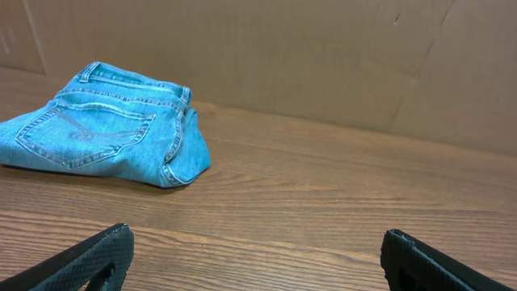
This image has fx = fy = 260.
Would a 12 centimeters advance of the TCP along its approach vector fall short of the denim at (x=114, y=128)?
Answer:
yes
How should I move, left or right, to get my gripper in line with the denim at (x=114, y=128)?
Answer:
left
